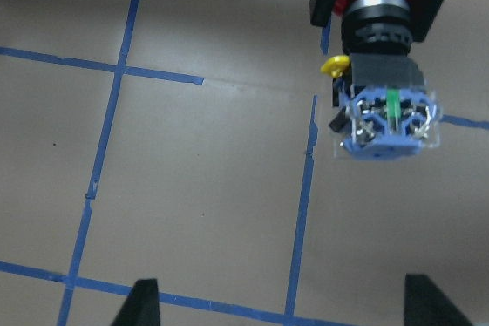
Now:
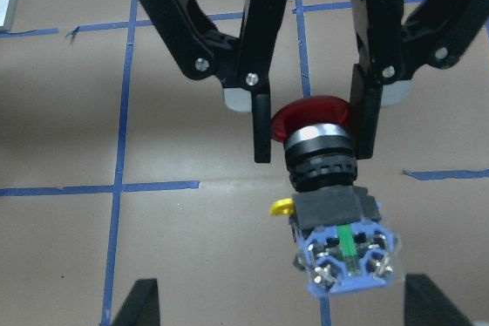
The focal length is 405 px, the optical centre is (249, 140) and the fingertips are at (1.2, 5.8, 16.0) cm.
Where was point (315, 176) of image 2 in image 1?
[374, 42]
